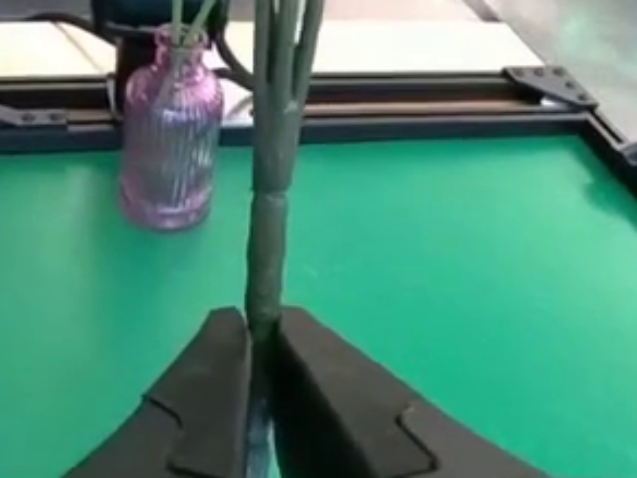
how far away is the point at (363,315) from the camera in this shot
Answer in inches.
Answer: 17.8 inches from the camera.
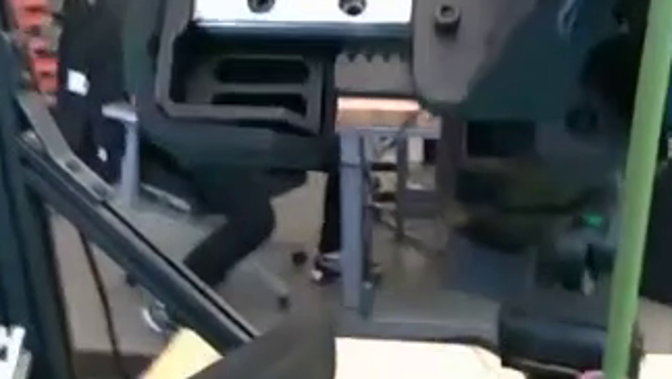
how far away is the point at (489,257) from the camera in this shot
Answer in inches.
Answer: 9.3 inches from the camera.
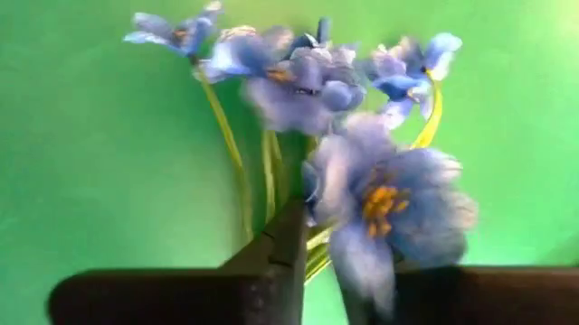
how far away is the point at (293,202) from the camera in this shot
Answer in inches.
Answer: 3.8 inches from the camera.
